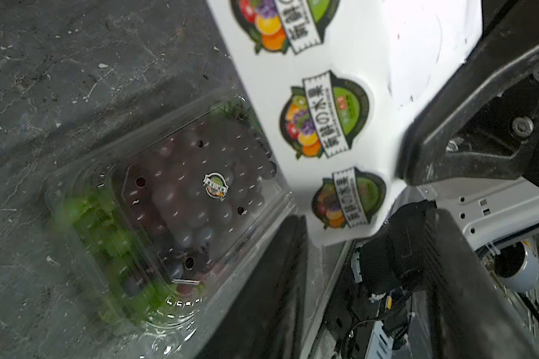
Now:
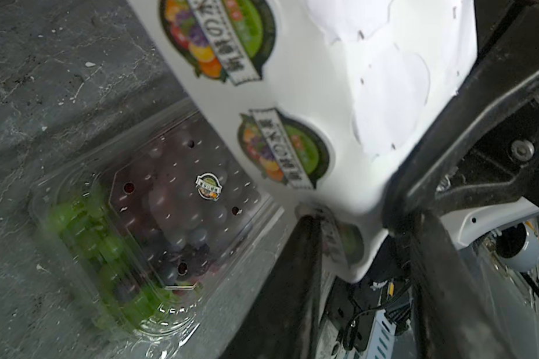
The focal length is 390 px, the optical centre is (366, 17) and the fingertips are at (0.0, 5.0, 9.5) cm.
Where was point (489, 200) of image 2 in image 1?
[492, 172]
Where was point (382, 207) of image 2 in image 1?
[401, 156]
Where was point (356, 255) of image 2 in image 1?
[376, 207]
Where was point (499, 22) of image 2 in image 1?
[501, 6]
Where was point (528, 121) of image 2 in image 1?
[528, 98]
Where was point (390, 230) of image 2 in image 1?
[406, 181]
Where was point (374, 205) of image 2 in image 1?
[395, 153]
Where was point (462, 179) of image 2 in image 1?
[468, 147]
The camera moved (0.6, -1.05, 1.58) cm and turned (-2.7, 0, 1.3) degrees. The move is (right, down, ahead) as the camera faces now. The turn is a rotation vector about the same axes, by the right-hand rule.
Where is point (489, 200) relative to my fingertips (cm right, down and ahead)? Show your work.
In image 1: (492, 172)
Lens distortion: small
With the camera's turn undone = (492, 172) rotated by (2.7, 0, -1.3) degrees = (493, 148)
Parallax in y = 148 - 200 = -52 px
Pixels from centre = 148 - 17 = 131 px
Depth = (focal length * move down - pixels from centre * move ahead) / parallax = (390 * (-1.05) - 131 * 1.58) / (-52) = (-409.5 - 206.98) / (-52) = -616.48 / (-52) = 11.9 cm
Right of the camera ≈ 3.7 cm
Down from the camera ≈ 5.2 cm
Offset = (right, down, depth) - fingertips = (3.7, 5.2, 11.9) - (0.0, 5.0, 9.5) = (3.7, 0.2, 2.4) cm
Would the fingertips close on that exact spot? no
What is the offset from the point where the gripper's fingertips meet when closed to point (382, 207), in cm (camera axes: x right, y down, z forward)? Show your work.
In image 1: (401, 156)
Lens distortion: small
With the camera's turn undone = (401, 156) rotated by (2.7, 0, -1.3) degrees = (403, 135)
Parallax in y = 135 - 207 = -72 px
Pixels from centre = 135 - 17 = 118 px
Depth = (focal length * move down - pixels from centre * move ahead) / parallax = (390 * (-1.05) - 118 * 1.58) / (-72) = (-409.5 - 186.44) / (-72) = -595.94 / (-72) = 8.3 cm
Right of the camera ≈ 0.3 cm
Down from the camera ≈ 3.8 cm
Offset = (right, down, depth) - fingertips = (0.3, 3.8, 8.3) - (0.0, 5.0, 9.5) = (0.3, -1.2, -1.2) cm
Would the fingertips close on that exact spot? maybe
